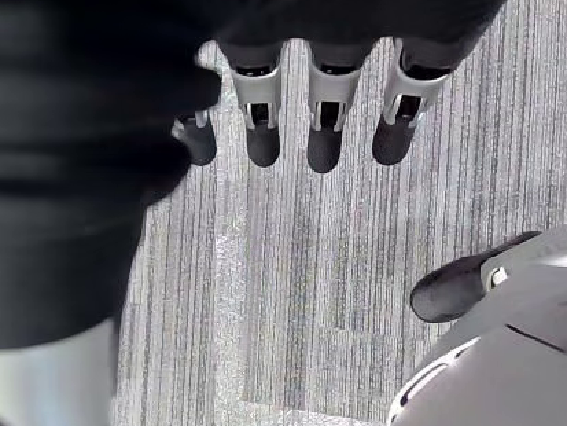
Kindly provide the distance between the spot at pixel x=190, y=254 and the spot at pixel x=512, y=96. I need it in cm. Digits only.
=> 49.4
Looking at this photo, what's the depth of the spot at pixel x=111, y=245, in cm? Digits only.
=> 6.0
What's the z-distance of the spot at pixel x=450, y=226 from the camera, in cm? Digits only.
=> 56.5
depth from camera for the spot at pixel x=276, y=390
I need it in cm. Digits only.
=> 61.3
Q: distance between the spot at pixel x=324, y=164 and the spot at pixel x=111, y=245, in cm? Digits only.
=> 13.7
What distance is the spot at pixel x=324, y=164 from the camera at, in cm? Digits only.
=> 18.7
I'd like the distance from the camera to the spot at pixel x=190, y=254. I need it in cm. Digits only.
=> 64.3
